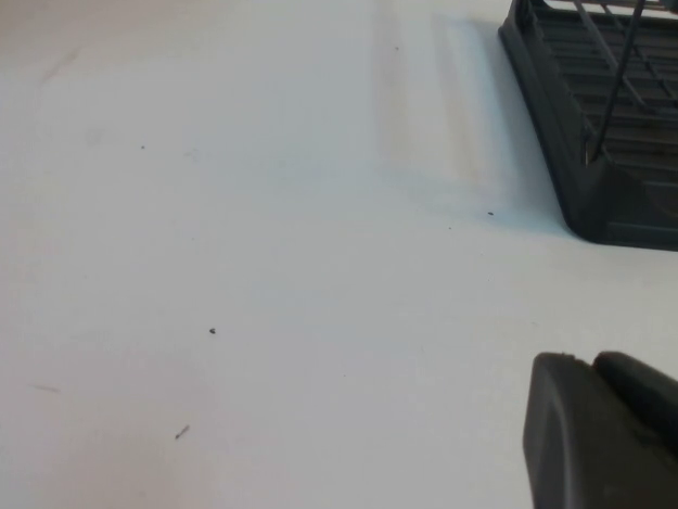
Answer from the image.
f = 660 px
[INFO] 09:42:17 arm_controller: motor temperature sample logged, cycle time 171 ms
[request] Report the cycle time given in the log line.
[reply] 171 ms
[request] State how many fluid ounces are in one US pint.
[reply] 16 fluid ounces
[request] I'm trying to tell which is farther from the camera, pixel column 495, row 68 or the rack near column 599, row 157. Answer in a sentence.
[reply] Pixel column 495, row 68 is further.
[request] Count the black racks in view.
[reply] One
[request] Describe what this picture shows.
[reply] A pale, mostly bare surface with a few dark specks and marks, part of a black slatted rack at the top right, and a dark gripper at the bottom right.
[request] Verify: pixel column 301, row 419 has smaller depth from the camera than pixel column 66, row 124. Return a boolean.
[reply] True
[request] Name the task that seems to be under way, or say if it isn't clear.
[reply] Not clear; perhaps something involving the dish rack
